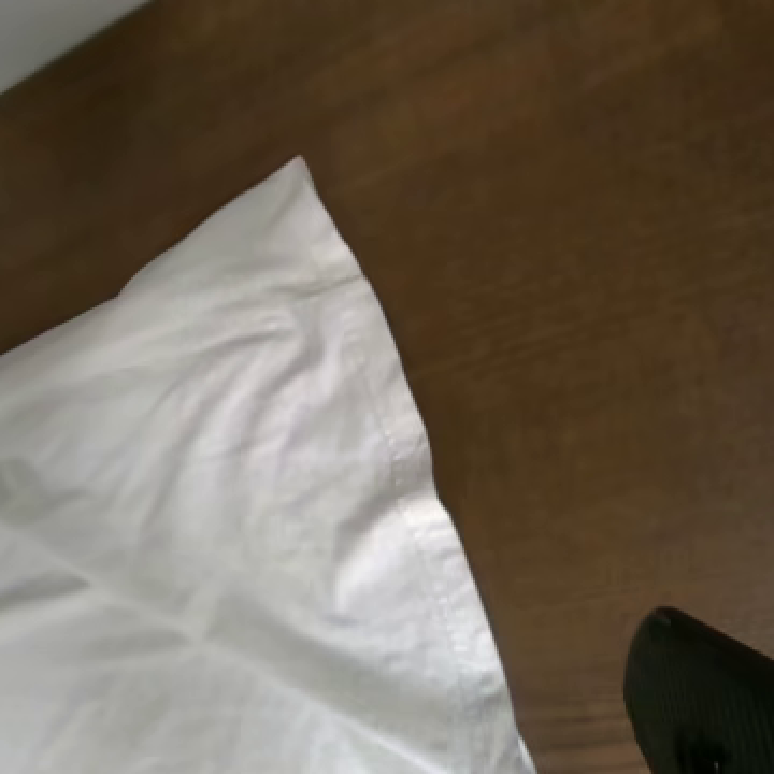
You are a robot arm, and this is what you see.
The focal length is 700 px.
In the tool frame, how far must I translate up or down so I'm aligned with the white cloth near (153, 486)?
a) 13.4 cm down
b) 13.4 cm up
a
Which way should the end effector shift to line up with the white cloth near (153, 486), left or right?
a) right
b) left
b
